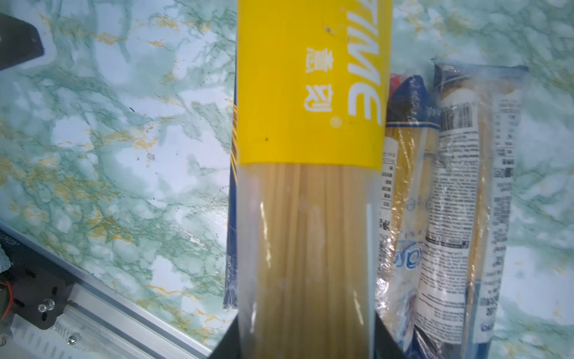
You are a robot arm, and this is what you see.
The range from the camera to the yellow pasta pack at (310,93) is 6.2 centimetres.
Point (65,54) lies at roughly 22.2 centimetres from the camera.
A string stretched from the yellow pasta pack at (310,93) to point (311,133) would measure 1.2 centimetres.
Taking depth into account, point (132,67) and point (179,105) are 6.5 centimetres apart.
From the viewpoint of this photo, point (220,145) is 21.8 centimetres away.
